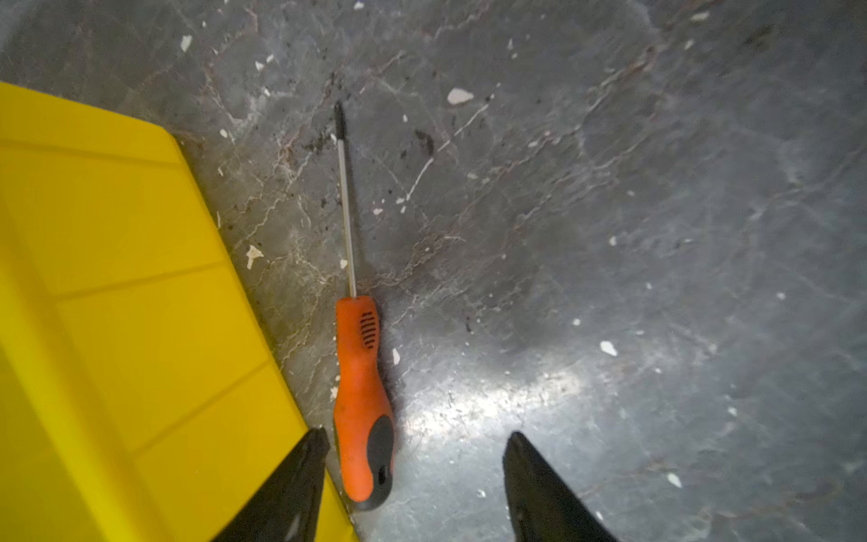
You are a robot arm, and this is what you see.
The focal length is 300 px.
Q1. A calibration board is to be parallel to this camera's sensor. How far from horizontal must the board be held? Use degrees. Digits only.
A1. 15

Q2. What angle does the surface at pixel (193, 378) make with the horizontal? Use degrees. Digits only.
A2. 90

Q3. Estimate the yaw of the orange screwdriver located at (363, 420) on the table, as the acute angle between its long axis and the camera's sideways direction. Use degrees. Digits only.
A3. 80

